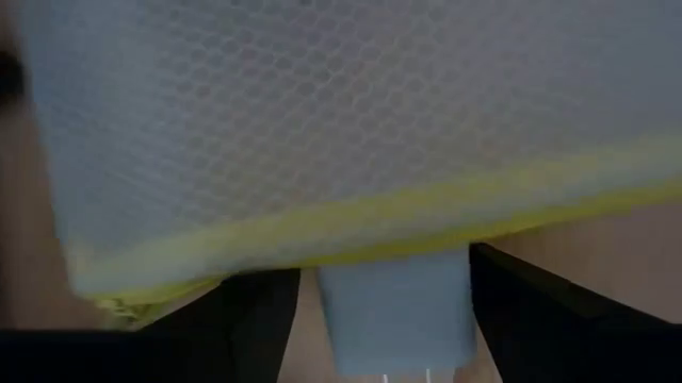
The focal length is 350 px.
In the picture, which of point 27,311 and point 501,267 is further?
point 27,311

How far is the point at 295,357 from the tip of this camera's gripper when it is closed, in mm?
53

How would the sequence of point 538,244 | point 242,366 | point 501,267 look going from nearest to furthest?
point 242,366 → point 501,267 → point 538,244

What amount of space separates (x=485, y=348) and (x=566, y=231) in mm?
49

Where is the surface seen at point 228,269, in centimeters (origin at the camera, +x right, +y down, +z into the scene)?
(-2.5, 1.6, 7.4)

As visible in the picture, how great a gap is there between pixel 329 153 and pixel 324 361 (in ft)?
0.292

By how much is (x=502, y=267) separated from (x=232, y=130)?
0.226 feet

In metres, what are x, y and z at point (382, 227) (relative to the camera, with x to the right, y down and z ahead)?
(0.008, 0.007, 0.073)

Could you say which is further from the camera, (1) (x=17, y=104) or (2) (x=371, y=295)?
(1) (x=17, y=104)

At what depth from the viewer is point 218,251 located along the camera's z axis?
7.4cm

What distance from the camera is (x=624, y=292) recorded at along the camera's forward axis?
11.7 cm

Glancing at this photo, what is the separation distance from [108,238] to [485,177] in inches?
3.27

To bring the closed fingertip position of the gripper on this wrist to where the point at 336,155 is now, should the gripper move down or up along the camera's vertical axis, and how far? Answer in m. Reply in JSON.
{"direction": "up", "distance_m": 0.027}

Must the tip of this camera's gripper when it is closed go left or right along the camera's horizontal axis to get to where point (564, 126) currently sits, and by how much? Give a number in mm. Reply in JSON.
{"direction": "right", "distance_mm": 36}

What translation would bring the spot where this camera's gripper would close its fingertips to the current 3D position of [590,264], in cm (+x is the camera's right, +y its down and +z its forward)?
(7.5, 0.5, 0.8)

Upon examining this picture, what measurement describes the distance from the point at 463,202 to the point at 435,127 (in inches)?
0.66

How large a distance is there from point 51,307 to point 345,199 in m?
0.137

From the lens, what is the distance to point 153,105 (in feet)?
0.237

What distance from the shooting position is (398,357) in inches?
3.53

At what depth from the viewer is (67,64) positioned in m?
0.073

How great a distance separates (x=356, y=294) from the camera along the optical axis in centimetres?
8.8

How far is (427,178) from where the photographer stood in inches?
2.86

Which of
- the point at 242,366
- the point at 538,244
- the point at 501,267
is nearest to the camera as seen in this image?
the point at 242,366

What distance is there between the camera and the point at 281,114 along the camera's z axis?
2.83 inches

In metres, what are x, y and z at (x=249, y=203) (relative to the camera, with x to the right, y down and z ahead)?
(-0.020, 0.002, 0.073)

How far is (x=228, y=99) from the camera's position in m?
0.072
